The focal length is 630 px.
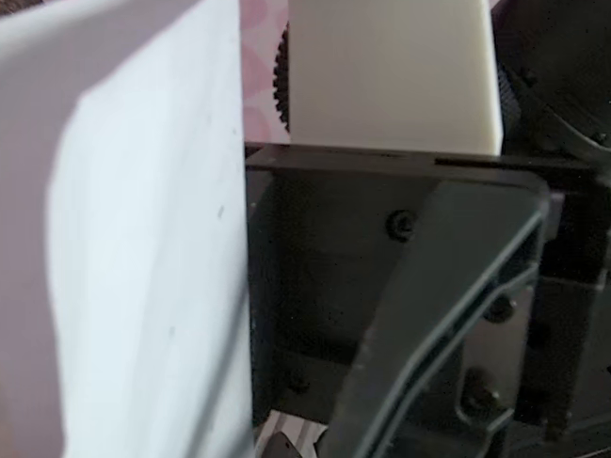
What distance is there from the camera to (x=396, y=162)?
16.1 centimetres

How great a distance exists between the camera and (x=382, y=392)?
114 millimetres

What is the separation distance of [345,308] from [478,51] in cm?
6.2

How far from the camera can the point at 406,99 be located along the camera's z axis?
16.4cm

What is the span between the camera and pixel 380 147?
17.1 centimetres

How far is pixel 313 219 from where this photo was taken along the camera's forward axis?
165mm

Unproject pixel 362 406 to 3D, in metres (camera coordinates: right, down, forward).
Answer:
(0.009, 0.028, 0.111)

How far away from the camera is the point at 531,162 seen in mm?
167

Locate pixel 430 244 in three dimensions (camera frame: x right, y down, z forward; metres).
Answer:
(0.022, 0.004, 0.135)

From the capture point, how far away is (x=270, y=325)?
17.1 centimetres

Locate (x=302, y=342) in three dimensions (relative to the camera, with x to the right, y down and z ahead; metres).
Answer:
(-0.002, 0.029, 0.177)

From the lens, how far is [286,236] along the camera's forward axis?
0.17 m

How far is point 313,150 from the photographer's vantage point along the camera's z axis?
17.2 centimetres
